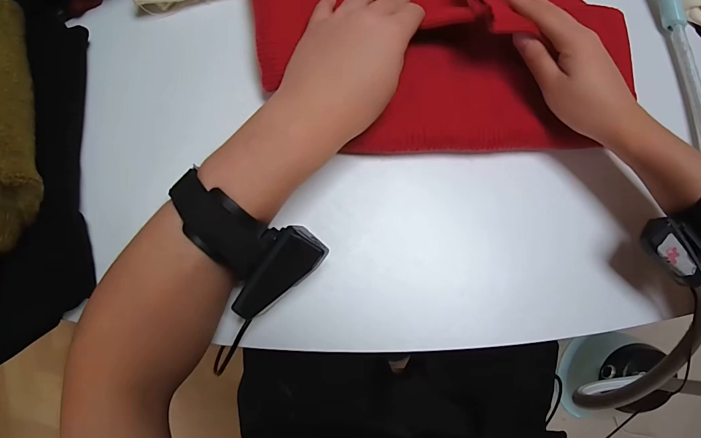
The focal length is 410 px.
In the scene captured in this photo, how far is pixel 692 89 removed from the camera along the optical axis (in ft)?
1.093

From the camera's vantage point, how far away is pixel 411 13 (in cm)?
27.1

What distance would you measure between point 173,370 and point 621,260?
0.376 meters

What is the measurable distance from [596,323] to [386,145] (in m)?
0.240

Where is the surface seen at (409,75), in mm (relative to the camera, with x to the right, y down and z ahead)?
(48, -116, 314)

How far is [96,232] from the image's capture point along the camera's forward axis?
0.953 ft

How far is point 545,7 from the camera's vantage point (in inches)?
10.86

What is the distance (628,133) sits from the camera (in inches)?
9.75

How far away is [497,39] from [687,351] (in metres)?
0.389

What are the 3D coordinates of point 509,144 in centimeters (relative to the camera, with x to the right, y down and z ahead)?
(12.7, -5.8, 30.4)

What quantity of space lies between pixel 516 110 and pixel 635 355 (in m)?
0.918

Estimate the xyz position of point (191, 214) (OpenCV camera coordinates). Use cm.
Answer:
(-9.5, -0.2, 23.1)

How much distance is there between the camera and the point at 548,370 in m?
0.478

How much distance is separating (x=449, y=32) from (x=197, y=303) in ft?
0.998

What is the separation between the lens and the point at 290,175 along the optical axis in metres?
0.243

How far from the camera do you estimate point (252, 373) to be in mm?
474

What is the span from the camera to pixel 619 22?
13.00 inches
